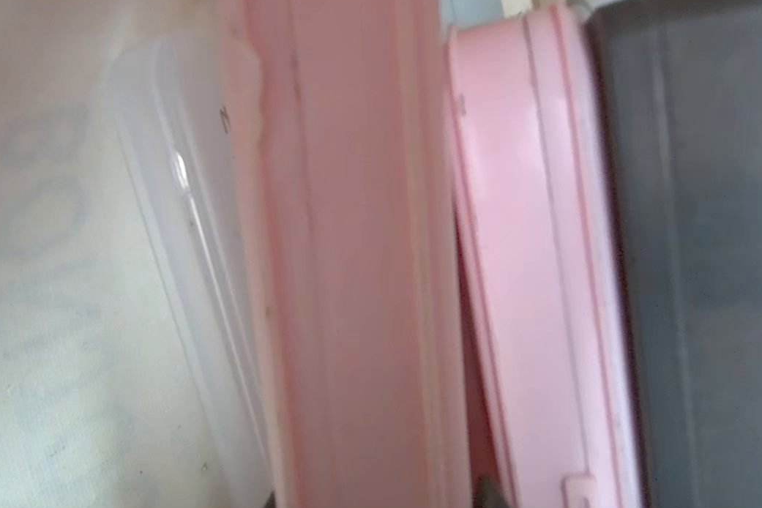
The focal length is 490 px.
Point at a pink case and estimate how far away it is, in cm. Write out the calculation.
Position in the image: (531, 192)
Edge pixels: (479, 358), (624, 341)
Size in pixels = √((624 - 479)² + (358 - 341)²) = 146 px
Actual size ≈ 2.4 cm
Depth = focal length × actual size / size in pixels = 490 × 2.4 / 146 = 8.1 cm
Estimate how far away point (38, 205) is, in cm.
12.3
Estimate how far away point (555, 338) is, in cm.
8.2
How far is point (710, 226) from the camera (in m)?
0.077
